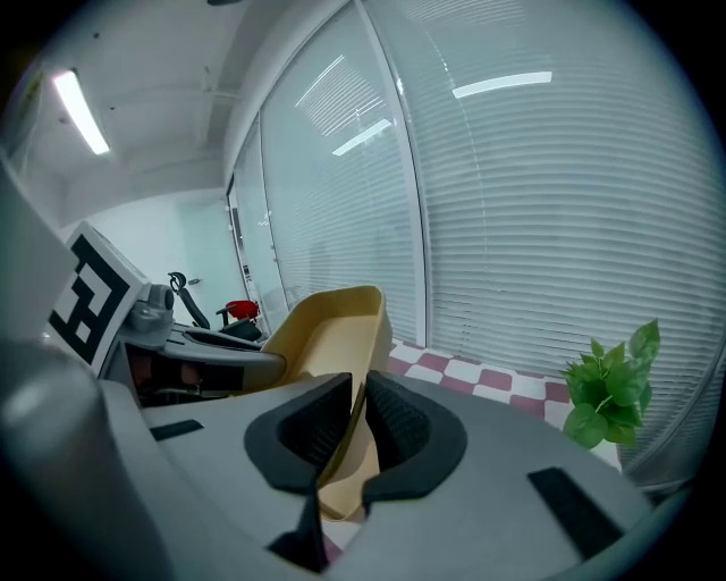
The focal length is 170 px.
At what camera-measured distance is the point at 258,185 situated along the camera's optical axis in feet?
3.715

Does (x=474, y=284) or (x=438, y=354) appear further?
(x=438, y=354)

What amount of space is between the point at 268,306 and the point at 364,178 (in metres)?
1.630

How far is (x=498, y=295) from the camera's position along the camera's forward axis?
366 millimetres

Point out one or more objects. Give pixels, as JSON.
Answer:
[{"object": "leafy green potted plant", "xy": [613, 390]}]

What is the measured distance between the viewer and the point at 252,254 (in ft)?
5.268

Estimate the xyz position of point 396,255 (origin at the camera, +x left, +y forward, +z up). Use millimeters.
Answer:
(-109, 543, 104)

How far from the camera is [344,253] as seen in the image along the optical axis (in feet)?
2.303

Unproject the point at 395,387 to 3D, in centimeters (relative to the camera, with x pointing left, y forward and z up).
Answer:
(-1.7, 8.2, -5.3)

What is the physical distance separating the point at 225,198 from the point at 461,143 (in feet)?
10.332

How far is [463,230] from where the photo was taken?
38.9cm

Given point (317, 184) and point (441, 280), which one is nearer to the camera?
point (441, 280)

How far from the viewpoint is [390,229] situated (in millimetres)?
528

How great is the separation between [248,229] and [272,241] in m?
0.674

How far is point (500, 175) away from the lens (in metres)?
0.286

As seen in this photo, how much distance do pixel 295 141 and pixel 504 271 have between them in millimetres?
1082

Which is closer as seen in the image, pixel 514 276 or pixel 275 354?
pixel 275 354

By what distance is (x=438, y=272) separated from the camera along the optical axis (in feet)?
1.533
